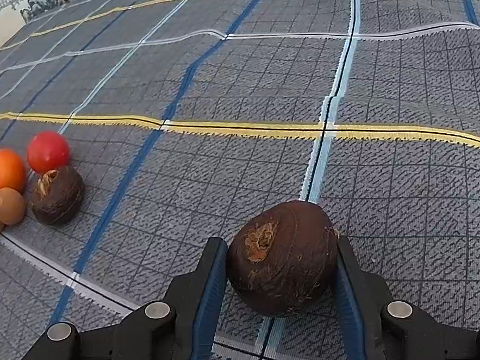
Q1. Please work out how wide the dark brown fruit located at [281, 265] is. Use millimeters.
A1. 39 mm

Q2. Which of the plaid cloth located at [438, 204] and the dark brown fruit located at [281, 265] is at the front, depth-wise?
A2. the dark brown fruit

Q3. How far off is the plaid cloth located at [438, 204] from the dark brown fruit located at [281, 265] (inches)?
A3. 3.0 in

